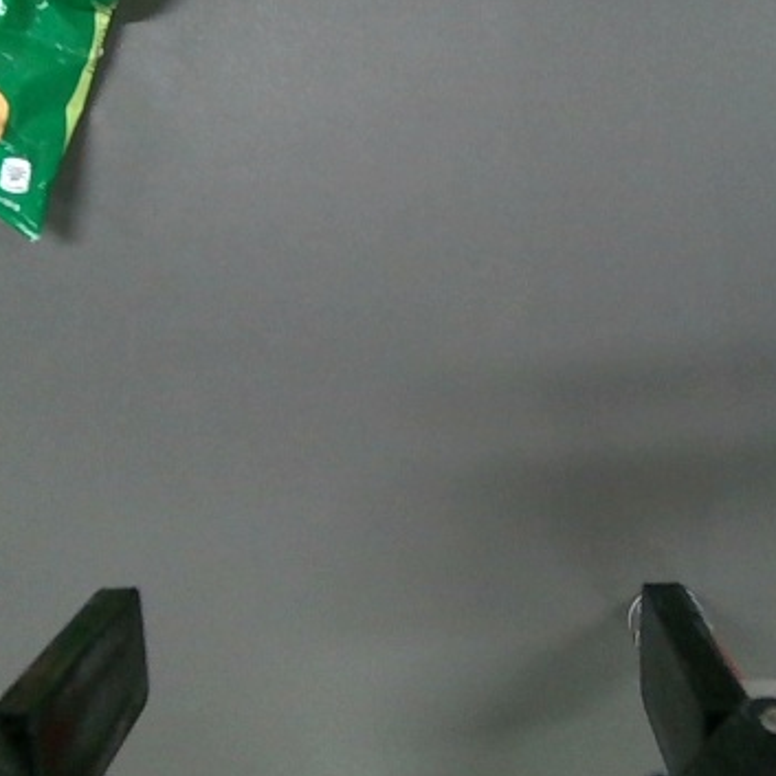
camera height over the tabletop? The camera is 550 mm above the tabletop.
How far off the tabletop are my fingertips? The fingertips are 398 mm off the tabletop.
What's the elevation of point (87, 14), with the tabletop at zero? Relative to the tabletop, the height of point (87, 14) is 33 mm.
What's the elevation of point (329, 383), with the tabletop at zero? Point (329, 383) is 0 mm above the tabletop.
